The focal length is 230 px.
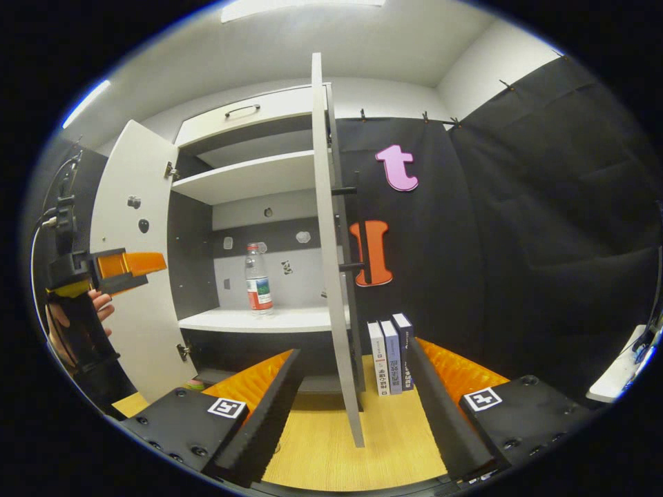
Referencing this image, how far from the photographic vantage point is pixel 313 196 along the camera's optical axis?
0.740m

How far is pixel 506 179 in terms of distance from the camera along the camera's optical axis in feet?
2.178

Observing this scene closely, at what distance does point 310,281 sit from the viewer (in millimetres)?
731

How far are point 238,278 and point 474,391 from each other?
0.814 m

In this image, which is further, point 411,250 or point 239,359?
point 411,250

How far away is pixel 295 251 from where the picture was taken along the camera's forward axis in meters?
0.743

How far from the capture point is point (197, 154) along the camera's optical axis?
0.611 m

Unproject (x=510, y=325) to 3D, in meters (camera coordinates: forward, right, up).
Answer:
(0.657, 0.765, -0.375)

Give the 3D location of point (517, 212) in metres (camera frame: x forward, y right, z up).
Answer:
(0.639, 0.741, 0.171)

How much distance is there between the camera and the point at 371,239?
894 mm

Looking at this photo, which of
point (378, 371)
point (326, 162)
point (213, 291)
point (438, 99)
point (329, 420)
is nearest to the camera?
point (326, 162)

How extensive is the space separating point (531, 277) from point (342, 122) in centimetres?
119.2

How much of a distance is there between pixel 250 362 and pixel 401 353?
52.4cm

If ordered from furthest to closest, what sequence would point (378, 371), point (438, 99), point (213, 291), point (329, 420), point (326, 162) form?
point (438, 99) → point (213, 291) → point (378, 371) → point (329, 420) → point (326, 162)

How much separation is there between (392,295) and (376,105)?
1506 millimetres

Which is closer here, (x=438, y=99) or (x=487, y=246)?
(x=487, y=246)

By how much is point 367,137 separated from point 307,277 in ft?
2.597

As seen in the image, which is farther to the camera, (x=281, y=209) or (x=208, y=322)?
(x=281, y=209)

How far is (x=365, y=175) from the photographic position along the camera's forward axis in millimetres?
913

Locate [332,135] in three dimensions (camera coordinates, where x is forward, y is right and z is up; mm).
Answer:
(477, -2, 315)

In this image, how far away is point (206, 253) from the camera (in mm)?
725

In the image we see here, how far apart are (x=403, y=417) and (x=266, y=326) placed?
51.0cm

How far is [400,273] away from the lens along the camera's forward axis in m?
0.879
